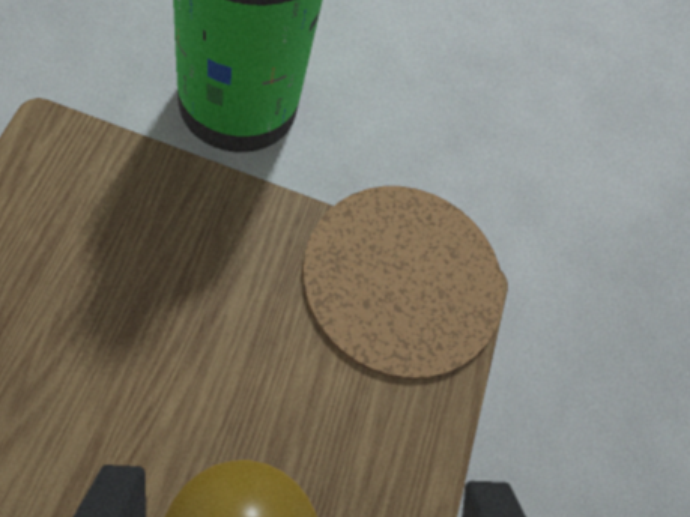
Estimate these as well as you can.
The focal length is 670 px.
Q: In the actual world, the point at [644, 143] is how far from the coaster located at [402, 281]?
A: About 16.9 cm
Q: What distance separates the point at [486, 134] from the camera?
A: About 36.2 cm
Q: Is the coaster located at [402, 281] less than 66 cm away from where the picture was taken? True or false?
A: True
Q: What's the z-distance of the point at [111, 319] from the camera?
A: About 28.3 cm
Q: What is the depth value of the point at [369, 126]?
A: About 35.0 cm
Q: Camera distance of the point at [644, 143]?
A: About 38.1 cm
